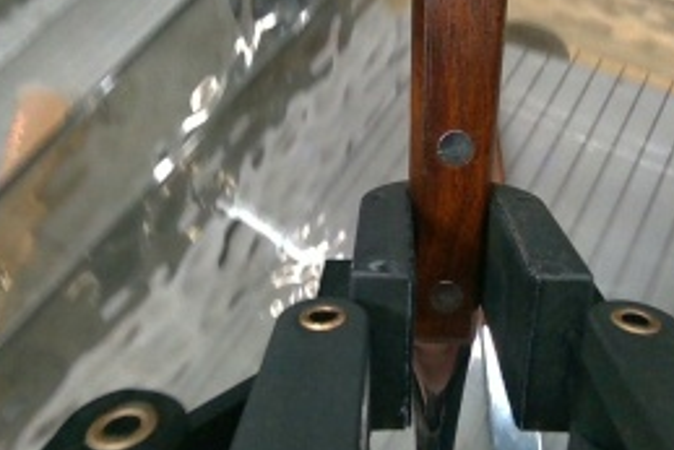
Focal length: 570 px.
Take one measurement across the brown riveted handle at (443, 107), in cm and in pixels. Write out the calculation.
Actual size ≈ 1.2 cm
Endpoints: (413, 107), (496, 108)
Size in the image = sqrt((496 - 413)^2 + (108 - 107)^2) = 83 px
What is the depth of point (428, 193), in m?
0.086
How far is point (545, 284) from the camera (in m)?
0.069
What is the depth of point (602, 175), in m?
0.215
